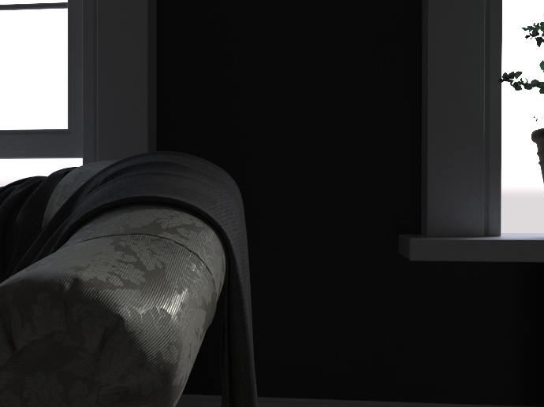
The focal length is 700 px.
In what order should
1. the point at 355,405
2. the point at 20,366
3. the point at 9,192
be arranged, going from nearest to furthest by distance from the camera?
the point at 20,366 < the point at 9,192 < the point at 355,405

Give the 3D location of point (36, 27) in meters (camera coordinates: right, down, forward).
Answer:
(-0.86, -0.64, 2.51)

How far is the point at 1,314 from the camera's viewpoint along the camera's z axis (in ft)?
2.72

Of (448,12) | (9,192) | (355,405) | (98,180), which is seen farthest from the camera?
(355,405)

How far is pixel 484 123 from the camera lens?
7.70 feet

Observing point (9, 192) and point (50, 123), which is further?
point (50, 123)

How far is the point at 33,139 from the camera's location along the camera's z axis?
2480 millimetres

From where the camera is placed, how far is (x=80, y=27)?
2.47 meters

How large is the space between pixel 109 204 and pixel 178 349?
1.34 feet

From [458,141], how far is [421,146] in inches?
6.7

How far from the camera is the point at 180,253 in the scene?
3.29ft

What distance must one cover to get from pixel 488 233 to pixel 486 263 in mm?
150

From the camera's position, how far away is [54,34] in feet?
8.20

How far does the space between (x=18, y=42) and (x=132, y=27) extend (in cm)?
47

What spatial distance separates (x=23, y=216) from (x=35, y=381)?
0.97m

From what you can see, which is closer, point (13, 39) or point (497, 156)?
point (497, 156)

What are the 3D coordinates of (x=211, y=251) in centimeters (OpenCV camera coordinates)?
(-9, 7, 108)

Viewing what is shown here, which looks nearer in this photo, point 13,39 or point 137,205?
point 137,205

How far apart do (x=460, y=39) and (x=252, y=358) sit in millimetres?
1517

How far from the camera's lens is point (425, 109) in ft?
7.74

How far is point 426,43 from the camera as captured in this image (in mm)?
2347

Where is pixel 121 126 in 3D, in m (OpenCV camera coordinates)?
(-0.52, -0.27, 2.38)

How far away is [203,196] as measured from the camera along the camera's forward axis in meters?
1.22
